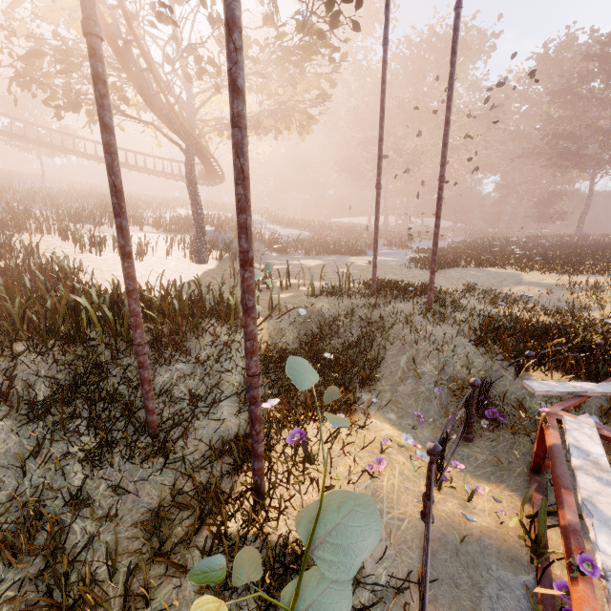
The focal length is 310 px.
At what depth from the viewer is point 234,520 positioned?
12.5ft

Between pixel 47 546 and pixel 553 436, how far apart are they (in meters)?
6.05

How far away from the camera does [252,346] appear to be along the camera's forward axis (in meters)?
3.46

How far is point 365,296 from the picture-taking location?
10.6 metres

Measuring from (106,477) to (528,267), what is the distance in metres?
20.4

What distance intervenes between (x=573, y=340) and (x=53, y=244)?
73.0 feet

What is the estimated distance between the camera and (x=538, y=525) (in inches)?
130

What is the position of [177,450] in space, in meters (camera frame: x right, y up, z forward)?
(-2.06, -2.32, 4.91)

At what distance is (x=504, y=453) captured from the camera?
509cm

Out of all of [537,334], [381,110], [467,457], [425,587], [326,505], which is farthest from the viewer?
[381,110]

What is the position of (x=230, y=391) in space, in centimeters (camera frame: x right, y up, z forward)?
(-151, -175, 618)

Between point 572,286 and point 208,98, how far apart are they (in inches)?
786

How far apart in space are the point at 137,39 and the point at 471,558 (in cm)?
1593

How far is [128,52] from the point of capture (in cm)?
1161

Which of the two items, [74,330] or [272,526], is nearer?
[272,526]

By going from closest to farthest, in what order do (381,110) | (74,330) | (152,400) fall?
(152,400) < (74,330) < (381,110)

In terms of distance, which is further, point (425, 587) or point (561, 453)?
point (561, 453)

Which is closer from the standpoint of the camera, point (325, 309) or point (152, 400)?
point (152, 400)

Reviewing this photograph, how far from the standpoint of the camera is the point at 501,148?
57188mm

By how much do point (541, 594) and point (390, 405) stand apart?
3.57 metres

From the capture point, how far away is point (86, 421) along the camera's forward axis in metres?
4.75

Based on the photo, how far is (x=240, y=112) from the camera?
9.43 feet

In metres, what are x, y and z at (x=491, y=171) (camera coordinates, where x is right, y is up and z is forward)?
(41.22, 29.77, 67.81)
